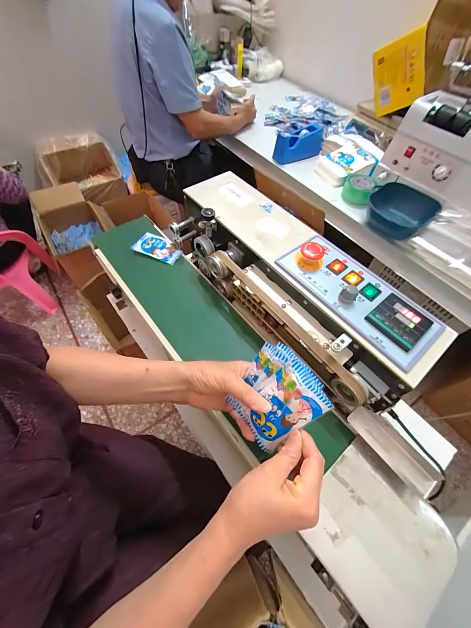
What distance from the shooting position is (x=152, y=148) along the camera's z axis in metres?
1.043

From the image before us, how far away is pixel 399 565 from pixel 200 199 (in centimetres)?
64.2

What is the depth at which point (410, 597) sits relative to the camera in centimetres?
29.1

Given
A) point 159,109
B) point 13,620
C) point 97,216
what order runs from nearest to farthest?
1. point 13,620
2. point 159,109
3. point 97,216

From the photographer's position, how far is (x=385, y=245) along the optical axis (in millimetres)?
820

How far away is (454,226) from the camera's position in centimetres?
78.4

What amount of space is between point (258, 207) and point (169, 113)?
0.712 meters

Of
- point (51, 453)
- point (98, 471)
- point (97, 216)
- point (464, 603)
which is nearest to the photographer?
point (51, 453)

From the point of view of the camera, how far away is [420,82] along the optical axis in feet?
3.033

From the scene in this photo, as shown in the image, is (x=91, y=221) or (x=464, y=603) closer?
(x=464, y=603)

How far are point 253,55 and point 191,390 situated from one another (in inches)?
76.70

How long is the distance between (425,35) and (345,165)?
42.4 centimetres

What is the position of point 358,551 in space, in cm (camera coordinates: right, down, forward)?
(15.1, 29.1, 31.2)

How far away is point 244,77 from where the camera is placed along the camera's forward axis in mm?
1501

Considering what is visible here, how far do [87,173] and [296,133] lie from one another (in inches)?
59.47

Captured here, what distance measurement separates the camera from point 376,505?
13.19 inches

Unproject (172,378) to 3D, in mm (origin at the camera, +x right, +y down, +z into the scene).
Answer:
(-81, 83, 330)

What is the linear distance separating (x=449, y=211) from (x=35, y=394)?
1.100 meters

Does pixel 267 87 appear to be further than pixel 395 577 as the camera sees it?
Yes

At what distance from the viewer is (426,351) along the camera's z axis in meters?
0.352

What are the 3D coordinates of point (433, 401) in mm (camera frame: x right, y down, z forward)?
(873, 386, 1116)

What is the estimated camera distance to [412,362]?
34.3 centimetres

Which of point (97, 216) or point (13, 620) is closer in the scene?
point (13, 620)
